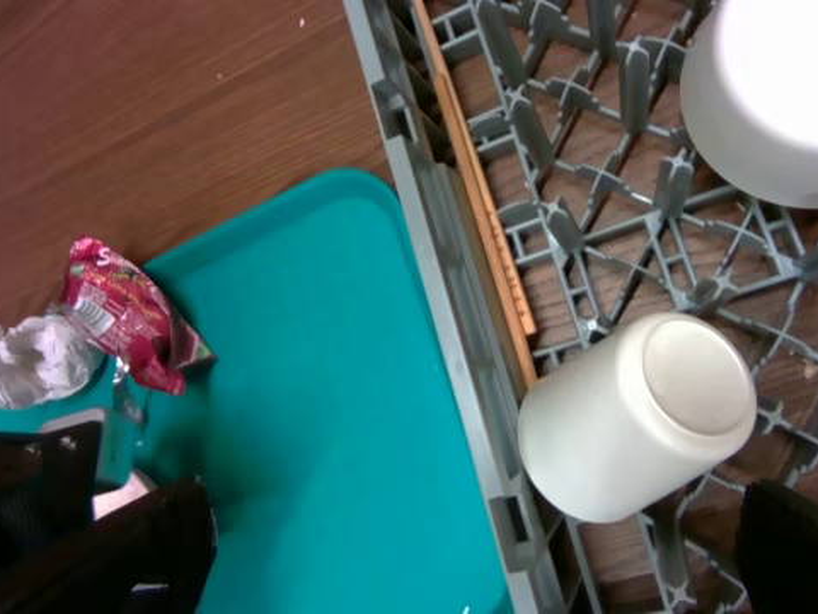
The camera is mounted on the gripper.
Q: How far to the side of the end effector does the white cup at <639, 415> lie? In inches, please. No need to be exact. Use signs: + is right.
A: +2
Q: Which way, and how far, should the hand shift sideways to be centered on the red snack wrapper? In inches, please. No need to be exact. Count right as positive.
A: -10
Q: Please report the distance between the lens and the red snack wrapper. In inches, please. No need to be exact.
A: 15
Q: Find the distance between the white cup at <639, 415> and the camera. In inches, please. No need to be exact.
A: 7
